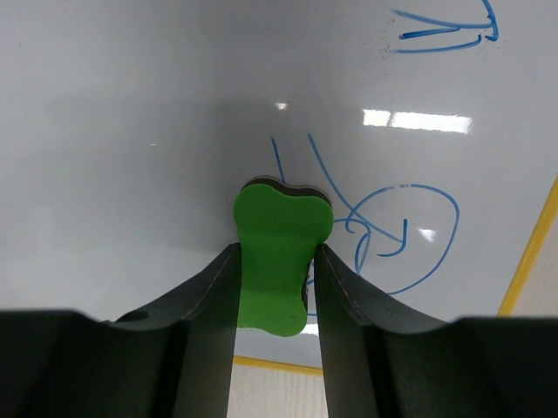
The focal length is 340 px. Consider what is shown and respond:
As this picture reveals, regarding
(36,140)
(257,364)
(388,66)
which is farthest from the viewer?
(257,364)

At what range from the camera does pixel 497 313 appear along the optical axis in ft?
0.548

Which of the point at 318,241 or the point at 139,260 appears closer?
the point at 318,241

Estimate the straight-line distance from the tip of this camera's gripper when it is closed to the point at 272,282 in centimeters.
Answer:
1.3

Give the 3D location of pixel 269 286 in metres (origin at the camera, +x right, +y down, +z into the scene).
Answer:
(-0.004, 0.032, 0.149)

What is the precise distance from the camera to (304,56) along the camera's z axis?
0.432 feet

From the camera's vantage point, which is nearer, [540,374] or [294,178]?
[540,374]

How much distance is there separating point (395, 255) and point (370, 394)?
10.4 cm

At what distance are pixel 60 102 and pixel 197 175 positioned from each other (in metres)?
0.066

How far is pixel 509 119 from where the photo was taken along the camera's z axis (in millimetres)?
134

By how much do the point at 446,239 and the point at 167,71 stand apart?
0.141 m

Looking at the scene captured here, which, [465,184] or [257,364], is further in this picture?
[257,364]

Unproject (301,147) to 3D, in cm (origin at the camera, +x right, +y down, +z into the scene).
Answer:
(0.9, -2.8, 14.5)

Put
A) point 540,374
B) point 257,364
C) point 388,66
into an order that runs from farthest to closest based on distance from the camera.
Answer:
point 257,364, point 388,66, point 540,374

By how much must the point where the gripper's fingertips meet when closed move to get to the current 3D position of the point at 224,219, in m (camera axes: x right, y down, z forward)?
(-0.025, -0.015, 0.010)

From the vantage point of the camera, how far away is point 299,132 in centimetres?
14.2

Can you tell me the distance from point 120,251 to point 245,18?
0.122 meters

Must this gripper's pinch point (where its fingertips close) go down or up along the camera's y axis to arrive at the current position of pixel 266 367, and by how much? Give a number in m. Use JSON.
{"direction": "down", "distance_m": 0.069}

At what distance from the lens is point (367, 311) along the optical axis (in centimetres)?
7.9

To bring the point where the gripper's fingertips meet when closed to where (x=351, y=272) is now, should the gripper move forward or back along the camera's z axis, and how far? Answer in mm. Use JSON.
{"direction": "back", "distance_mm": 40}

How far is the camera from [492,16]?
12.2 centimetres

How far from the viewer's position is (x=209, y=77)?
0.450 feet

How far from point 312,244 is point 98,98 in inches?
4.31

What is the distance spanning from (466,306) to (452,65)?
4.42 inches

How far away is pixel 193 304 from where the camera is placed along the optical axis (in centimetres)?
8.3

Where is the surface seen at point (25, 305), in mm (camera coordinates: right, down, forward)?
(-143, 52, 189)

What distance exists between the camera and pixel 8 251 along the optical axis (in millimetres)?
177
